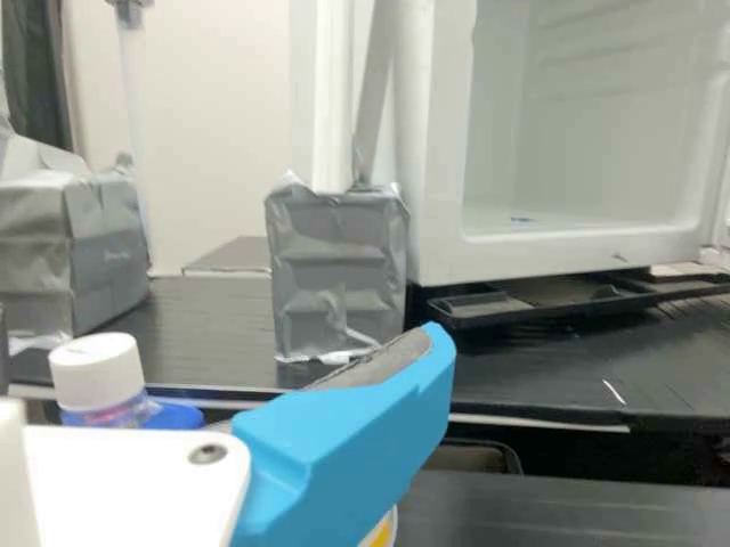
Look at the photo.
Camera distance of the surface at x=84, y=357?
around 24 cm
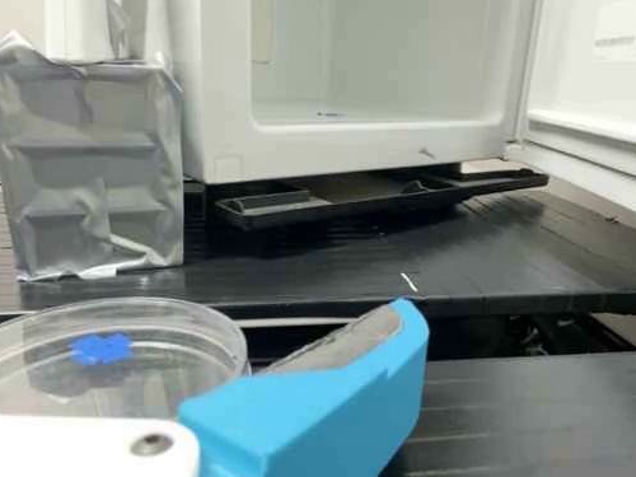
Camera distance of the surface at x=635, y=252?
around 37 cm
